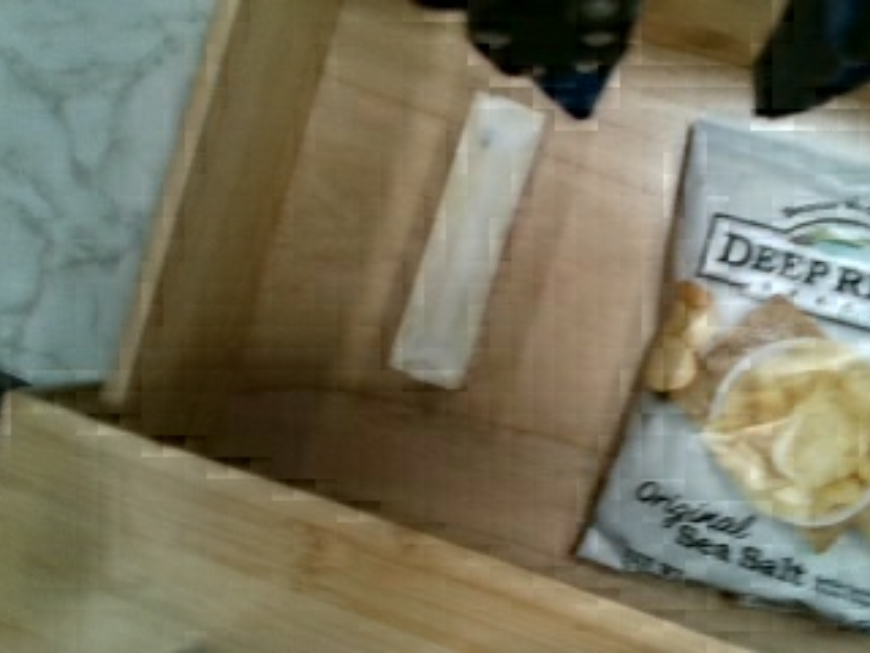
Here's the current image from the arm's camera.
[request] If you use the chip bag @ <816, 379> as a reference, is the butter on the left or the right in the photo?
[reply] left
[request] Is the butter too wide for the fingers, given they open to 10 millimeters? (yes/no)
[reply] yes
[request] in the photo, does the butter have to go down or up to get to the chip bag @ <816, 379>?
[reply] down
